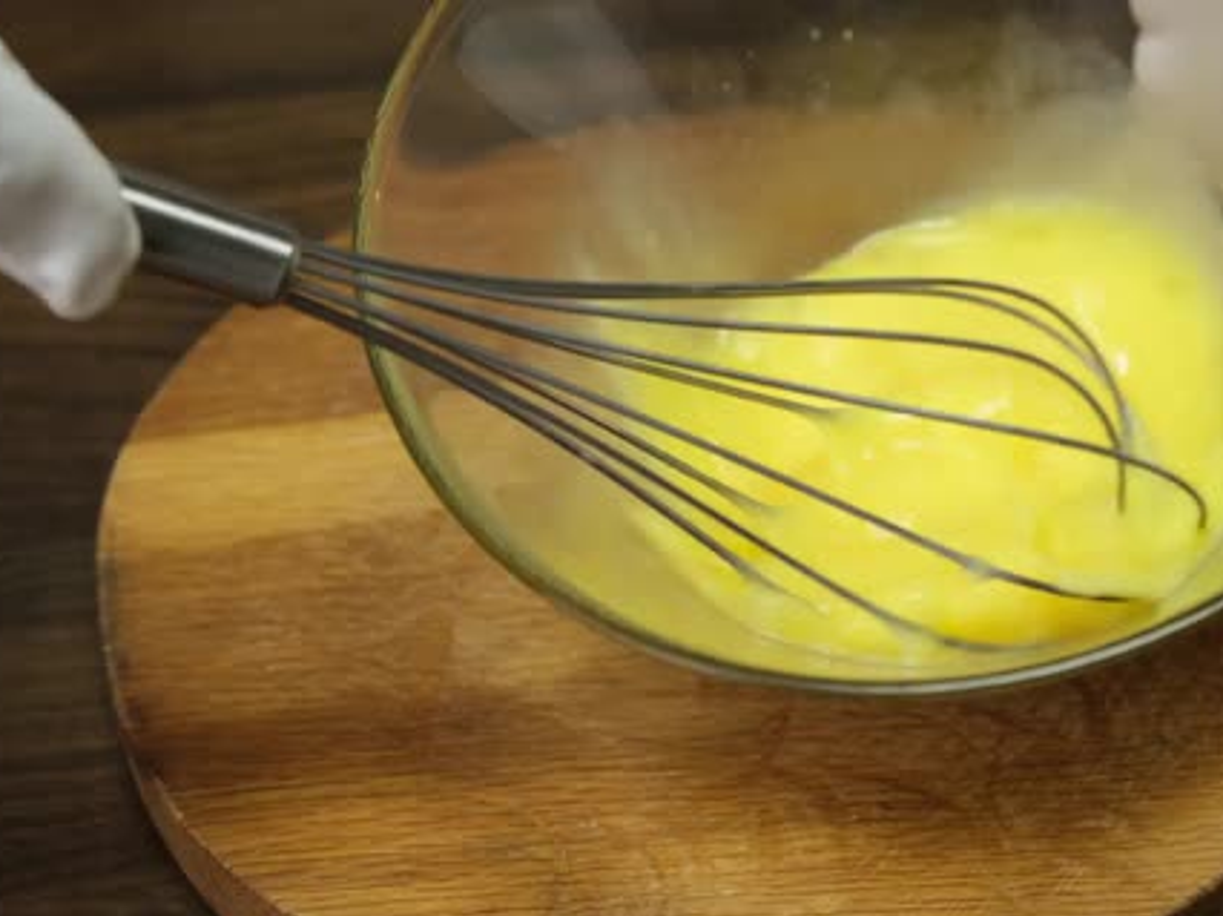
Is it the yellow egg mixture located at (957, 463) or the whisk handle located at (211, 239) that's closer to the camera?
The whisk handle is nearer.
